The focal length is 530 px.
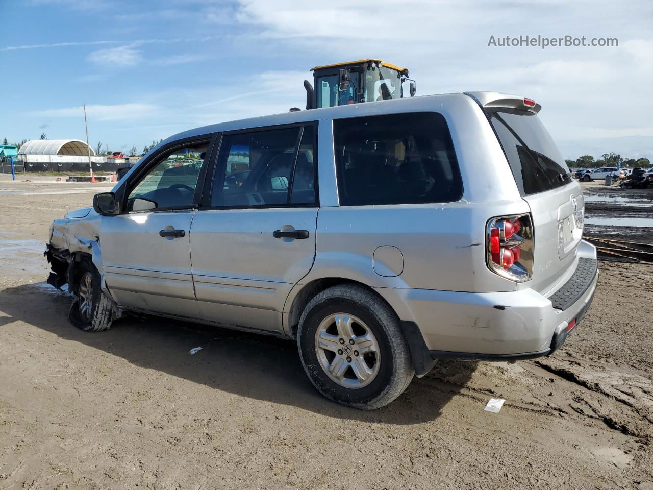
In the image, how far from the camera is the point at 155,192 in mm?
4613

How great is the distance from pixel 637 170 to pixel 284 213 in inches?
1491

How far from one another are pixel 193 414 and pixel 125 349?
155cm

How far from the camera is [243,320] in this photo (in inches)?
157

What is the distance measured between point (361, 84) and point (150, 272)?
800 cm

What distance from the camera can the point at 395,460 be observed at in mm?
2834

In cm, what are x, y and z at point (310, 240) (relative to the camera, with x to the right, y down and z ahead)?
(-10, -3, 345)

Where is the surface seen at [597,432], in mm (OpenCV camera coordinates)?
(1581, 1092, 3076)

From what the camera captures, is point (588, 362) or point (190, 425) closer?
point (190, 425)

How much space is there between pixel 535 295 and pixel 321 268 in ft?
4.24

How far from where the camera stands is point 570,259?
11.8 feet

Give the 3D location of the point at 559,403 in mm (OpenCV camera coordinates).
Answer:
(1521, 1038, 3439)

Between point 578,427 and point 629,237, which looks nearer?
point 578,427

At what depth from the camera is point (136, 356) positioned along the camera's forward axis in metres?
4.49

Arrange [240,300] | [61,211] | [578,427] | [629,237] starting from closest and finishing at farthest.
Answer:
[578,427] → [240,300] → [629,237] → [61,211]

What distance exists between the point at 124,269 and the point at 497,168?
329 centimetres

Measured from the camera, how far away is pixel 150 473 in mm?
2748

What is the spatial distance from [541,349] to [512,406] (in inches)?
28.0

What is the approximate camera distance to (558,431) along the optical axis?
122 inches

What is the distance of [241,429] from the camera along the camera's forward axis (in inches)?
126

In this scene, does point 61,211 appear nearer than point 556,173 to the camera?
No

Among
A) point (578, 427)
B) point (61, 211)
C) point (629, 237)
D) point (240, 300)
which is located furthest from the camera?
point (61, 211)

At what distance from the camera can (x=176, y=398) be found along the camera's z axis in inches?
143
